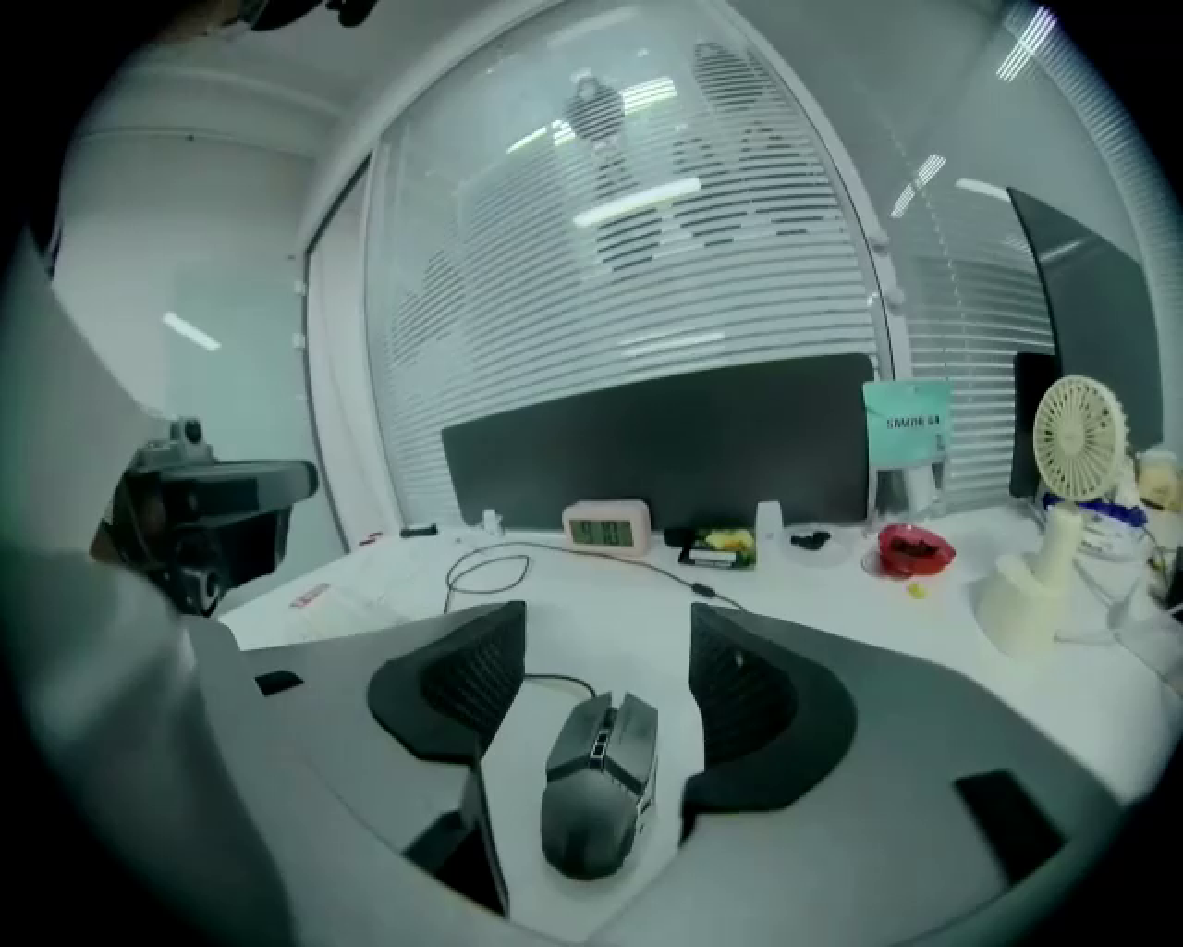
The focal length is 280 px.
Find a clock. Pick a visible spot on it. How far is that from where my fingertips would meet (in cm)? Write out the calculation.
Where the fingertips would meet: at (583, 603), depth ≈ 10.7 cm
Clock: at (594, 524), depth ≈ 42.6 cm
Forward = object depth - fingertip depth = 42.6 - 10.7 = 31.9 cm
Right of the fingertips ≈ -0.2 cm
Down from the fingertips ≈ 2.8 cm
Straight-line distance = sqrt(forward^2 + right^2 + down^2) = sqrt(31.9^2 + (-0.2)^2 + 2.8^2) = 32.0 cm
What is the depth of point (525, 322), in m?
0.51
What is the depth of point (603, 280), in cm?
44.2
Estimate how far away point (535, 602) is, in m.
0.34
